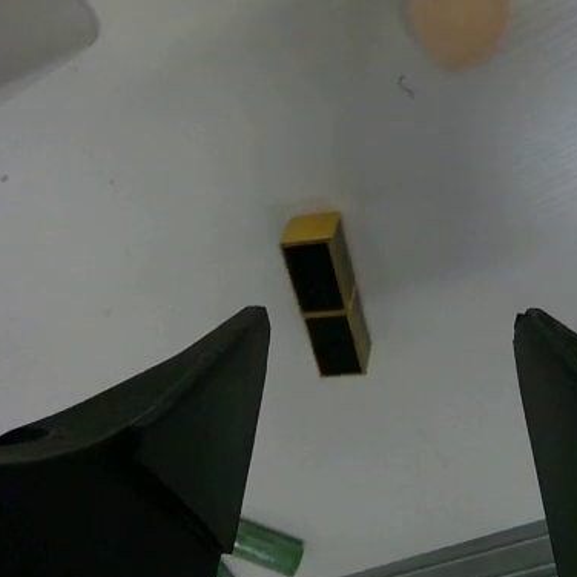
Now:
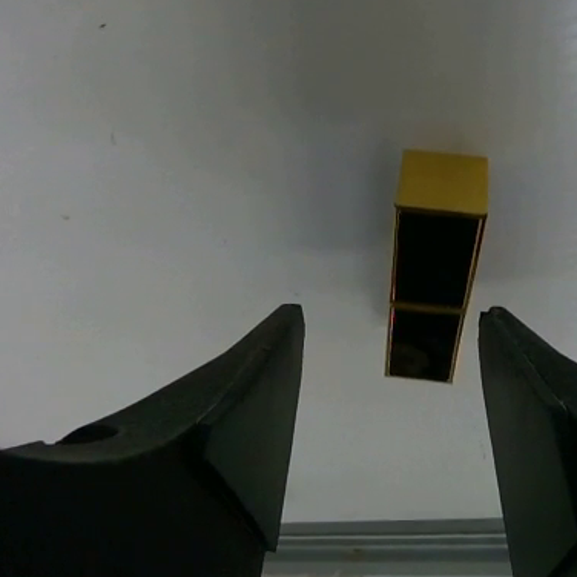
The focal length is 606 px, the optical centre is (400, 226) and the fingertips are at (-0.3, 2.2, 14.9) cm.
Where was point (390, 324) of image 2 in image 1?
[308, 332]
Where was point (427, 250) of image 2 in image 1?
[308, 271]
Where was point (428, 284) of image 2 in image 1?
[318, 295]
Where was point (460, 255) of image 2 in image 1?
[328, 269]
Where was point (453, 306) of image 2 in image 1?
[339, 308]
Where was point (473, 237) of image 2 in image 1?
[329, 254]
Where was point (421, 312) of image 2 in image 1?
[321, 317]
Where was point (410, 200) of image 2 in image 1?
[289, 239]
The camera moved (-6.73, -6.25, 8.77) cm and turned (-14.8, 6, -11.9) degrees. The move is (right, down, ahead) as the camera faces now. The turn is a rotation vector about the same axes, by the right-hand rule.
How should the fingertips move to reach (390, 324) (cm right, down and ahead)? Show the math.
Same point in image 1: (308, 332)
Lens distortion: small
Without the rotation = (308, 332) rotated by (14.8, -6, 11.9) degrees = (239, 148)
Shift in y = 148 - 324 = -176 px
Pixels from centre = 148 - 226 = -78 px
Depth = (focal length * move down - pixels from centre * move ahead) / shift = (606 * (-6.25) - (-78) * 8.77) / (-176) = (-3787.5 - (-684.06)) / (-176) = -3103.44 / (-176) = 17.6 cm
Right of the camera = (x - centre x) * depth / focal length = (390 - 400) * 17.6 / 606 = -0.3 cm
Down from the camera = (y - centre y) * depth / focal length = (324 - 226) * 17.6 / 606 = 2.8 cm
From the fingertips = (right, down, depth) - fingertips = (-0.3, 2.8, 17.6) - (-0.3, 2.2, 14.9) = (0.0, 0.6, 2.7) cm
Between the fingers? no
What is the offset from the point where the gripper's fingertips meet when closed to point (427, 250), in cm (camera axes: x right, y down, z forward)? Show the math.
Same point in image 1: (308, 271)
Lens distortion: small
Without the rotation = (308, 271) rotated by (14.8, -6, 11.9) degrees = (249, 86)
Shift in x = 249 - 427 = -178 px
Pixels from centre = 249 - 400 = -151 px
Depth = (focal length * move right - pixels from centre * move ahead) / shift = (606 * (-6.73) - (-151) * 8.77) / (-178) = (-4078.38 - (-1324.27)) / (-178) = -2754.11 / (-178) = 15.5 cm
Right of the camera = (x - centre x) * depth / focal length = (427 - 400) * 15.5 / 606 = 0.7 cm
Down from the camera = (y - centre y) * depth / focal length = (250 - 226) * 15.5 / 606 = 0.6 cm
From the fingertips = (right, down, depth) - fingertips = (0.7, 0.6, 15.5) - (-0.3, 2.2, 14.9) = (1.0, -1.6, 0.6) cm
Between the fingers? no
